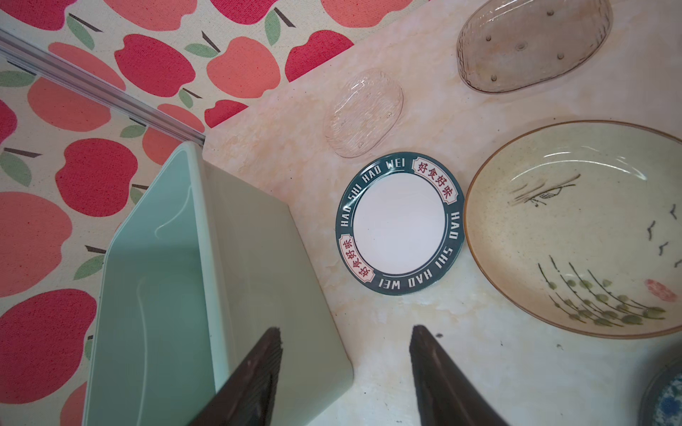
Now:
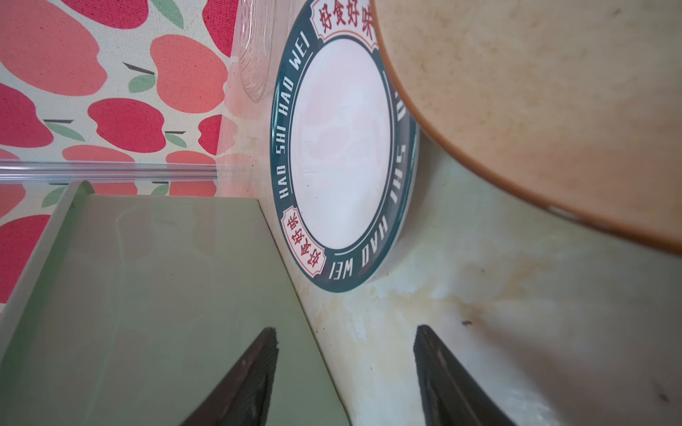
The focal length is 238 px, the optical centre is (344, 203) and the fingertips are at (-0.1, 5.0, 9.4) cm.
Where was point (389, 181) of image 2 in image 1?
[436, 257]
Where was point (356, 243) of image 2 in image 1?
[403, 274]
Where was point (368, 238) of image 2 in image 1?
[413, 275]
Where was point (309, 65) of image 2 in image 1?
[397, 173]
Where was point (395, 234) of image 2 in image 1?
[436, 280]
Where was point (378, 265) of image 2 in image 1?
[419, 289]
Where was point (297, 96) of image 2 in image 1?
[379, 179]
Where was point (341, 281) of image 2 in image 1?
[388, 290]
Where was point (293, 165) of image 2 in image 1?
[357, 211]
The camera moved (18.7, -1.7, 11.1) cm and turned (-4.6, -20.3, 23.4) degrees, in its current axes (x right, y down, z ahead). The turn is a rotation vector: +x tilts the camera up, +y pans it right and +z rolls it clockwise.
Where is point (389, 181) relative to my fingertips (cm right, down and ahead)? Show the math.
In image 1: (436, 257)
Lens distortion: small
With the camera's turn undone = (436, 257) rotated by (4.6, 20.3, -23.4) degrees = (565, 178)
Shift in x = 565 - 389 = 176 px
Pixels from centre = 565 - 344 = 221 px
Depth = (focal length · move right - pixels from centre · move ahead) / shift = (238 · 18.7 - 221 · 11.1) / 176 = (4450.6 - 2453.1) / 176 = 1997.5 / 176 = 11.3 cm
Right of the camera = (x - centre x) · depth / focal length = (389 - 344) · 11.3 / 238 = 2.1 cm
Down from the camera = (y - centre y) · depth / focal length = (181 - 203) · 11.3 / 238 = -1.0 cm
From the fingertips = (right, down, depth) - fingertips = (2.1, -1.0, 11.3) - (-0.1, 5.0, 9.4) = (2.2, -6.0, 1.9) cm
Is that point where the fingertips would close? no
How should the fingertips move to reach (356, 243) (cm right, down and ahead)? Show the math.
In image 1: (403, 274)
Lens distortion: small
With the camera's turn undone = (403, 274) rotated by (4.6, 20.3, -23.4) degrees = (527, 212)
Shift in x = 527 - 356 = 171 px
Pixels from centre = 527 - 344 = 183 px
Depth = (focal length · move right - pixels from centre · move ahead) / shift = (238 · 18.7 - 183 · 11.1) / 171 = (4450.6 - 2031.3) / 171 = 2419.3 / 171 = 14.1 cm
Right of the camera = (x - centre x) · depth / focal length = (356 - 344) · 14.1 / 238 = 0.7 cm
Down from the camera = (y - centre y) · depth / focal length = (243 - 203) · 14.1 / 238 = 2.4 cm
From the fingertips = (right, down, depth) - fingertips = (0.7, 2.4, 14.1) - (-0.1, 5.0, 9.4) = (0.8, -2.6, 4.7) cm
Is that point where the fingertips would close? no
